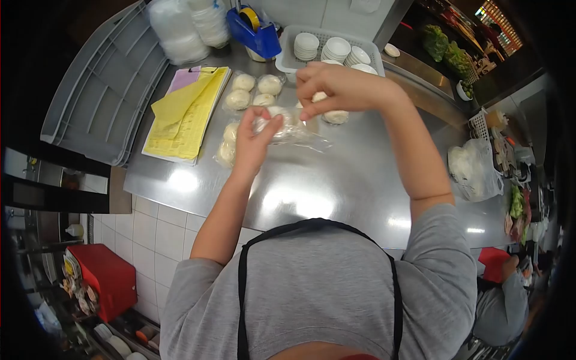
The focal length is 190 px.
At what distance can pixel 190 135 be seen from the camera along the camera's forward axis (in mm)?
456

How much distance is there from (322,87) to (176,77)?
574 millimetres

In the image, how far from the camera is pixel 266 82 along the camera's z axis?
1.480 ft

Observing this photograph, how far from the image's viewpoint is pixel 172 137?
18.02 inches

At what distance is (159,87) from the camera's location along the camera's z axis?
50.7cm

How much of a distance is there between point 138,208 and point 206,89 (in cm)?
145.5

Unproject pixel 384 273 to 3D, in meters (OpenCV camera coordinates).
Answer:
(0.112, 0.105, 0.173)

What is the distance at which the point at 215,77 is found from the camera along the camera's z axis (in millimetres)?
488

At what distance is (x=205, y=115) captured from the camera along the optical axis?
46.0cm

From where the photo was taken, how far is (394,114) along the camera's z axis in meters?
0.17

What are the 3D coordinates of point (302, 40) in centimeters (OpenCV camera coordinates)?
(4.6, -43.5, 44.0)

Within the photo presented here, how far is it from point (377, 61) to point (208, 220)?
2.070 ft

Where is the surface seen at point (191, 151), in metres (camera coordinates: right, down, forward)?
(-0.261, -0.085, 0.450)

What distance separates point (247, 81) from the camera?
1.486ft

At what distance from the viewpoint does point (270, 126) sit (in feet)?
0.90
